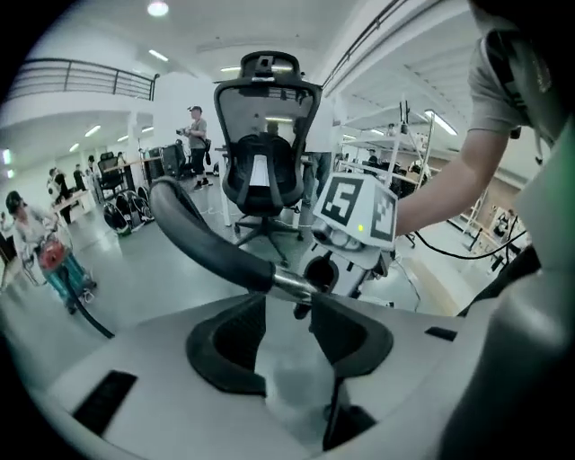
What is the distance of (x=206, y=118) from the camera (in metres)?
3.108

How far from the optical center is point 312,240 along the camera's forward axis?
130.6 centimetres

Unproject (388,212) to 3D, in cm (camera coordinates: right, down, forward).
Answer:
(11.5, -1.7, 13.4)

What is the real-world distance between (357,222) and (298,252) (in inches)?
40.18

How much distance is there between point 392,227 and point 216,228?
1476 mm

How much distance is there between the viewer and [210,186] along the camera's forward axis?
2.823m

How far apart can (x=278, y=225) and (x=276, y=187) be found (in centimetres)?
52.6

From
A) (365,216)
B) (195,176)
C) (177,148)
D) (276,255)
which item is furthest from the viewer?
(195,176)

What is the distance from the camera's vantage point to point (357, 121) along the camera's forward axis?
2.112 meters

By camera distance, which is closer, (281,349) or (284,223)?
(281,349)

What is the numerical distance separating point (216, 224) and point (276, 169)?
3.425ft

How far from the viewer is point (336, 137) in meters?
2.833

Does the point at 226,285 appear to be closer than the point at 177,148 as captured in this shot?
Yes

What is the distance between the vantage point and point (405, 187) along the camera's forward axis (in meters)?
1.649

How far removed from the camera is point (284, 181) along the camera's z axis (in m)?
0.779

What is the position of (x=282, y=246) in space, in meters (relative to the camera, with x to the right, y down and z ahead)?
(-0.046, 0.168, 1.183)

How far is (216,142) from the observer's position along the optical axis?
3570mm
